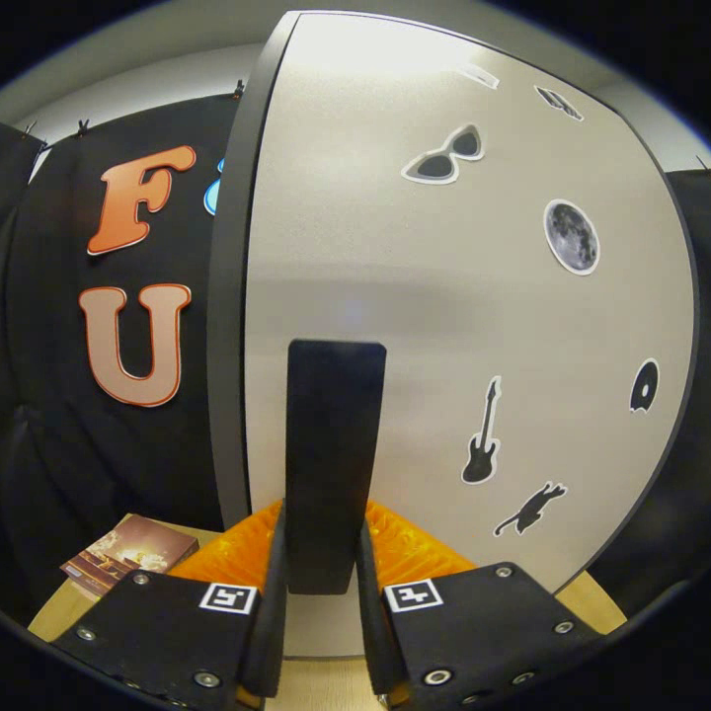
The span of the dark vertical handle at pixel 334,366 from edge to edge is 3 cm.
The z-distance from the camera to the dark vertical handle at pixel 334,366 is 9 cm.
